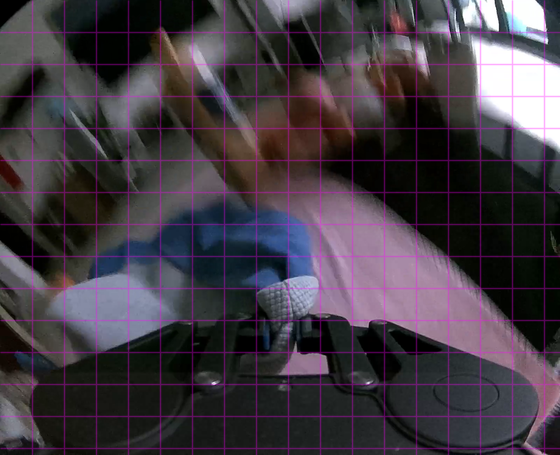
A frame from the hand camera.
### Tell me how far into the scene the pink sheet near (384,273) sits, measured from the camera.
Approximately 31.9 cm.

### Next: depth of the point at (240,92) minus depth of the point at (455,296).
The gap is 169.7 cm.

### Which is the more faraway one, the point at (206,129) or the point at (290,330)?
That would be the point at (206,129).

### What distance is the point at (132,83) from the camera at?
160.3 cm, roughly.

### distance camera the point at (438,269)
It's about 28.5 cm away.

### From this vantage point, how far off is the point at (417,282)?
Around 29.0 cm.

